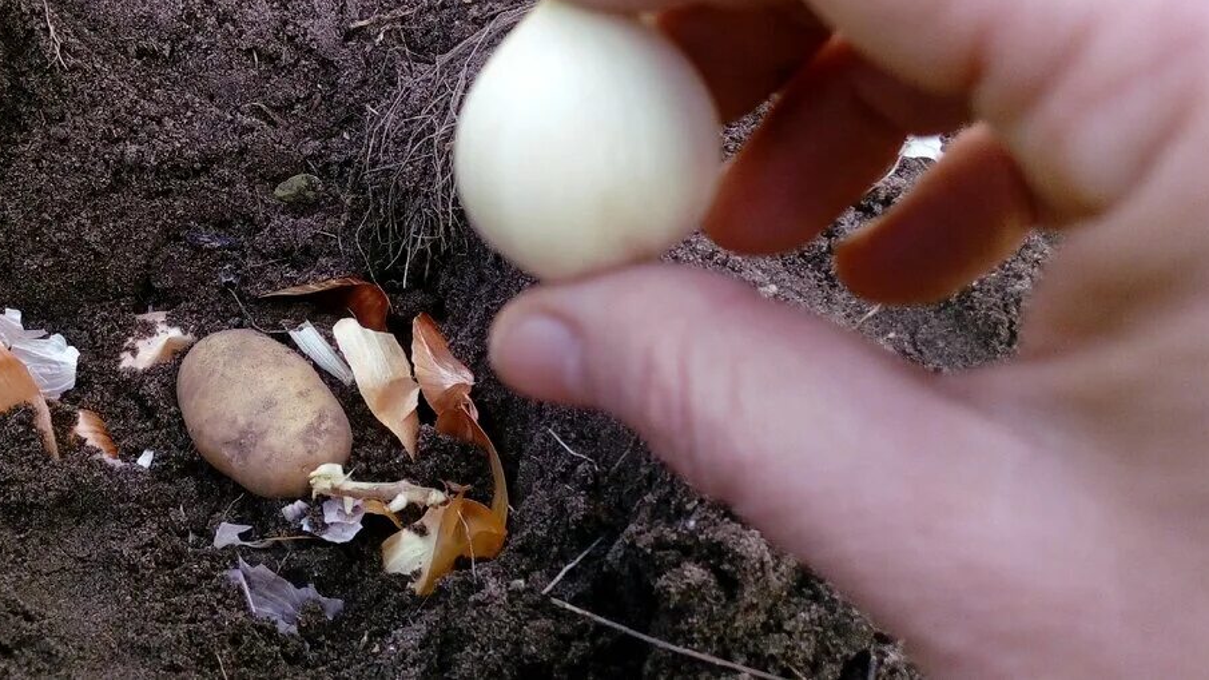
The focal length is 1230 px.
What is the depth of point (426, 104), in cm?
40.6
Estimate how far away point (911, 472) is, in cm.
19.7
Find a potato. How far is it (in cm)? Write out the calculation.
Pixel: (261, 413)
Edge pixels: (191, 348), (318, 465)
Size in pixels = √((318 − 191)² + (465 − 348)²) = 173 px
Physical size ≈ 5.0 cm
Depth = focal length × physical size ÷ size in pixels = 1230 × 5.0 ÷ 173 = 35.5 cm
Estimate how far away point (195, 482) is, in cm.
36.4
